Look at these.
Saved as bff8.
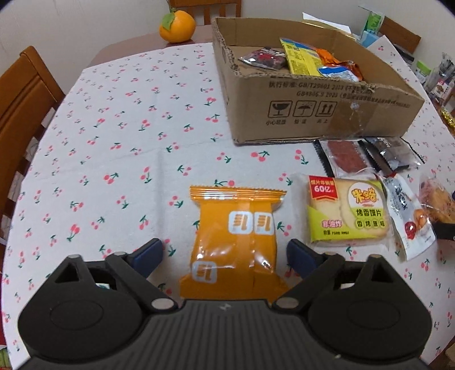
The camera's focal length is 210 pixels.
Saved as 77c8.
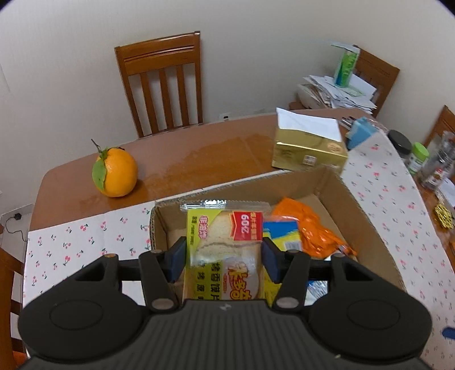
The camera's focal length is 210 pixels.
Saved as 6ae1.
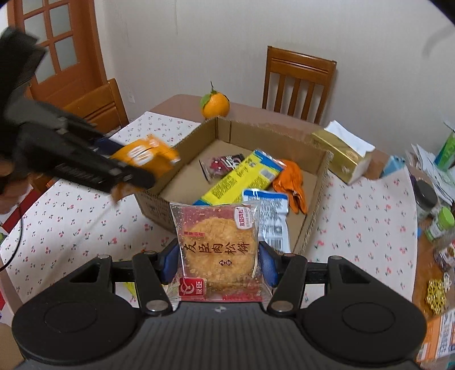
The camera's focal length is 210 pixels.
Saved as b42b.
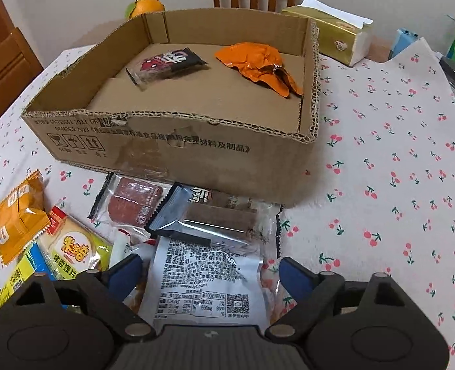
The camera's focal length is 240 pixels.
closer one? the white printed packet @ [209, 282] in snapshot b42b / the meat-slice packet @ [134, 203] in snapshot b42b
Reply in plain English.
Between the white printed packet @ [209, 282] in snapshot b42b and the meat-slice packet @ [134, 203] in snapshot b42b, the one more in the foreground is the white printed packet.
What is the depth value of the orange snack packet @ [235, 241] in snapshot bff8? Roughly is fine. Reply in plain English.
The z-distance from the camera to the orange snack packet @ [235, 241] in snapshot bff8 is 5 inches.
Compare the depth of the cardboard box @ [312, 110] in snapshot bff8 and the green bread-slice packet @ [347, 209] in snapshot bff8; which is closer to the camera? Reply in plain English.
Depth-wise, of the cardboard box @ [312, 110] in snapshot bff8 and the green bread-slice packet @ [347, 209] in snapshot bff8, the nearer is the green bread-slice packet.
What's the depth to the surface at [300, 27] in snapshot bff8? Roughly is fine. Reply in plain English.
In camera coordinates, the surface at [300, 27] in snapshot bff8 has a depth of 11 inches.
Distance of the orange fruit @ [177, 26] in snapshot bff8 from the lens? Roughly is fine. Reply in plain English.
The image puts the orange fruit @ [177, 26] in snapshot bff8 at a depth of 13 inches.
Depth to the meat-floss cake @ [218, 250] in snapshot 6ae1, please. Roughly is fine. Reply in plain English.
The camera sees the meat-floss cake @ [218, 250] in snapshot 6ae1 at a depth of 5 inches.
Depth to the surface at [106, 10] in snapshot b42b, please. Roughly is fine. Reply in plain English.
The depth of the surface at [106, 10] in snapshot b42b is 41 inches.
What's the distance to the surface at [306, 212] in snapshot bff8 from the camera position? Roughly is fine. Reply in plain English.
The scene depth at the surface at [306, 212] in snapshot bff8 is 7 inches.
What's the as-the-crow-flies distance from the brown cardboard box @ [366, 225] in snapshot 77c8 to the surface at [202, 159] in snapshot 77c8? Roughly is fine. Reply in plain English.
The direct distance between the brown cardboard box @ [366, 225] in snapshot 77c8 and the surface at [202, 159] in snapshot 77c8 works out to 12 inches.
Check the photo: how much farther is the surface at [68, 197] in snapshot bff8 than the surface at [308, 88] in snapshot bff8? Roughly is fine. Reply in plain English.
The surface at [68, 197] in snapshot bff8 is farther from the camera than the surface at [308, 88] in snapshot bff8 by 1 inch.
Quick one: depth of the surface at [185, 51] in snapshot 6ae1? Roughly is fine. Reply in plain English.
Judging by eye, the surface at [185, 51] in snapshot 6ae1 is 48 inches from the camera.
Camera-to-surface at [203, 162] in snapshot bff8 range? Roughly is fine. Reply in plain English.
The distance from the camera to the surface at [203, 162] in snapshot bff8 is 8 inches.
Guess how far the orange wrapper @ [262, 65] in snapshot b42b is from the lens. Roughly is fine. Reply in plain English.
The range from the camera to the orange wrapper @ [262, 65] in snapshot b42b is 10 inches.
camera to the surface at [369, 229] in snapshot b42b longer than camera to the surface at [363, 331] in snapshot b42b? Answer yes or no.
yes
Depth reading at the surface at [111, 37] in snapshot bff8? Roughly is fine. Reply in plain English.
The camera sees the surface at [111, 37] in snapshot bff8 at a depth of 33 inches.
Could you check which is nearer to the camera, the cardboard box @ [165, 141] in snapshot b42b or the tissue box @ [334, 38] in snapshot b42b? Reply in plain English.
In the comparison between the cardboard box @ [165, 141] in snapshot b42b and the tissue box @ [334, 38] in snapshot b42b, the closer to the camera is the cardboard box.
